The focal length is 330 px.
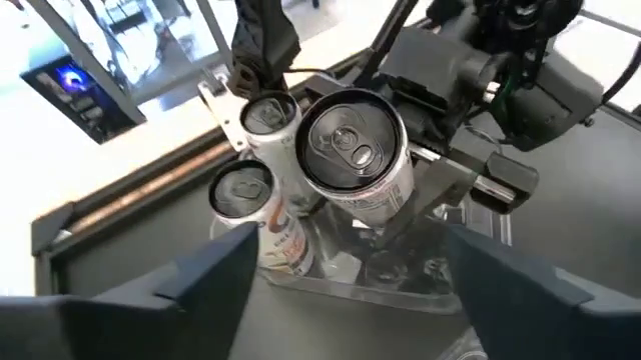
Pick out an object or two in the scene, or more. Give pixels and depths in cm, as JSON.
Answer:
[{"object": "held can", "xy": [353, 150], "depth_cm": 16.0}]

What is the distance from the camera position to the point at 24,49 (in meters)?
1.53

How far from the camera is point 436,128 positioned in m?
0.23

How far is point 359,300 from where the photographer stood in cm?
34.8

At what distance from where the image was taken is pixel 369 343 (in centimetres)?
32.3

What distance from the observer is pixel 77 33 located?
133.3 centimetres

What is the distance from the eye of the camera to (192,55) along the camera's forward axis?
1.73 meters

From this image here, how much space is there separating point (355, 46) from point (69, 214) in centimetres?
51.2

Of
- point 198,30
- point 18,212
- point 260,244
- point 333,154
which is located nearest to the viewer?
point 333,154

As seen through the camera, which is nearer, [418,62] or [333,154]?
[333,154]

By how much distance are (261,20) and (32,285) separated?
16.72 inches

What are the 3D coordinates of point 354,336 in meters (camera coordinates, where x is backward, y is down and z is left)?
(-0.329, 0.157, -0.031)

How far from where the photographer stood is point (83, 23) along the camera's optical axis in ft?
6.08

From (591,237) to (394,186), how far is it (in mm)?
314

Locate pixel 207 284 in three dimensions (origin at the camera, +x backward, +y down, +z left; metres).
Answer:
(-0.069, 0.022, 0.025)

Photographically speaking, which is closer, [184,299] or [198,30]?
[184,299]

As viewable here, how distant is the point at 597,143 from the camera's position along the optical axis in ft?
1.33

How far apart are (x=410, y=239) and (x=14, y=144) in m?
2.39
